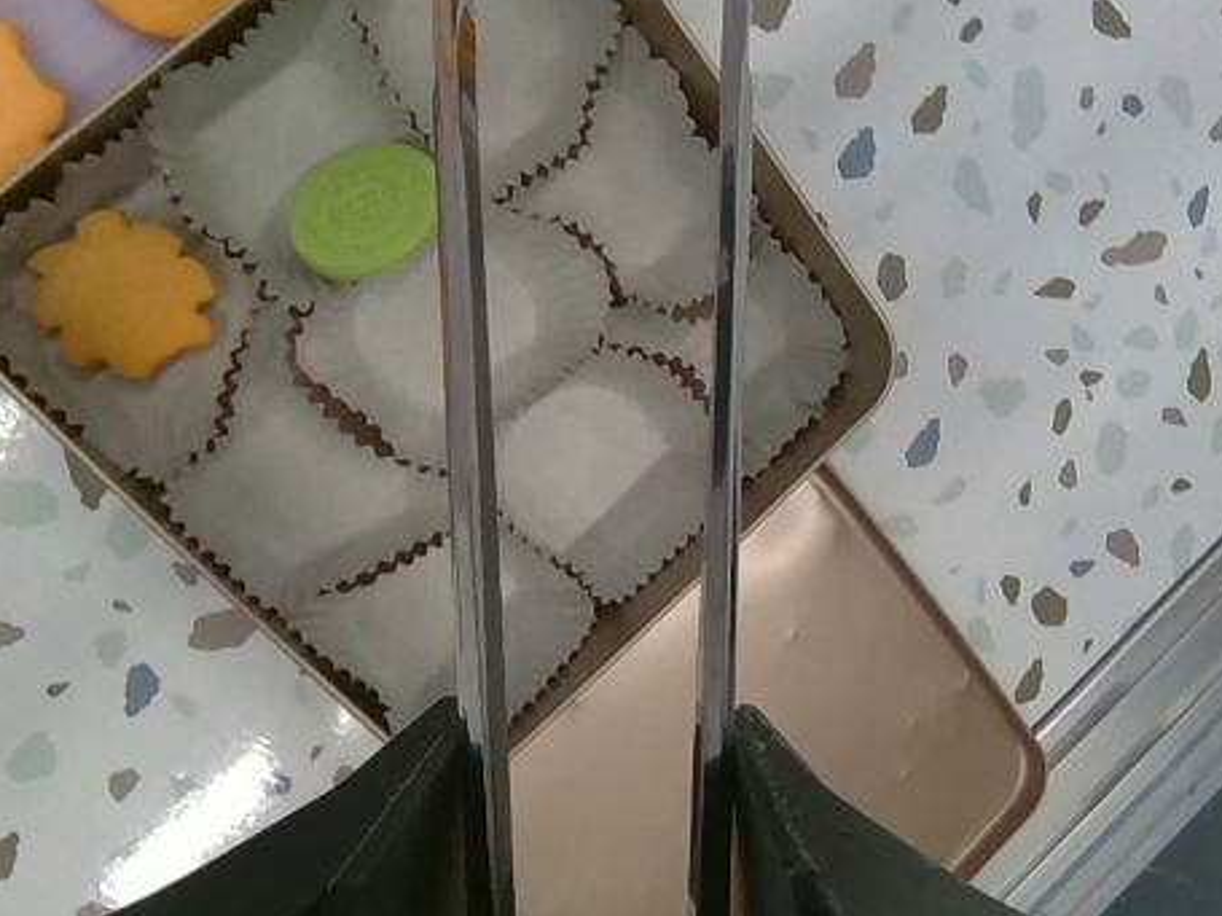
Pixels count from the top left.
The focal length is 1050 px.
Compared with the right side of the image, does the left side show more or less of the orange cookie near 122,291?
More.
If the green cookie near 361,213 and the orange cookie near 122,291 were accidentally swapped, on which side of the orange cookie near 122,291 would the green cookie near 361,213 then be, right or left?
Left.
